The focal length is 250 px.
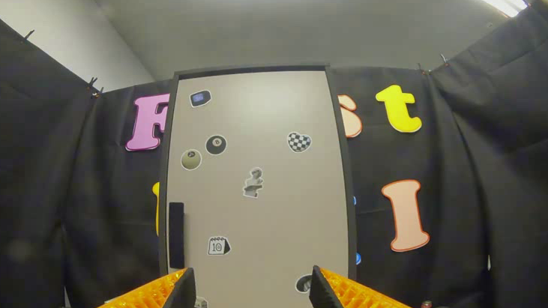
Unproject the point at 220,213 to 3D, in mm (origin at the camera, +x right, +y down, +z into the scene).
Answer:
(-96, 123, 426)

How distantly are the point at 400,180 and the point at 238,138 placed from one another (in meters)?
0.71

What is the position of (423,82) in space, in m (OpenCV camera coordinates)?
(0.675, -0.386, 0.917)

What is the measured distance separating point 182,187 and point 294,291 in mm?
308

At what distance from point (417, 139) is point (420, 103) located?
190 mm

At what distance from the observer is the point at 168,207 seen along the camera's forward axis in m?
0.43

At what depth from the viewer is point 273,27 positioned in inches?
51.15

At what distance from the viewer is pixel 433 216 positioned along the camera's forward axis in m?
0.77

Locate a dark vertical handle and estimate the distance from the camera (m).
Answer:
(175, 234), 0.400 m

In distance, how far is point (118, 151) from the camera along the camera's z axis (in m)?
0.93

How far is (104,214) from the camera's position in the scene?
2.699 ft

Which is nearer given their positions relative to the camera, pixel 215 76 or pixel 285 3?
pixel 215 76

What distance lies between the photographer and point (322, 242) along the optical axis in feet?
1.33

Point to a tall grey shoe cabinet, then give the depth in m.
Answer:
(260,217), 0.423 m

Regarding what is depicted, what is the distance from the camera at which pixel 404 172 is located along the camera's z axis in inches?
34.40

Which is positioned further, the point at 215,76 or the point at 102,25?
the point at 102,25

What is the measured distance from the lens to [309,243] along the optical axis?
0.41 metres

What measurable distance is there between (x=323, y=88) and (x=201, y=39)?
1255mm

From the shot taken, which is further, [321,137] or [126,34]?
[126,34]
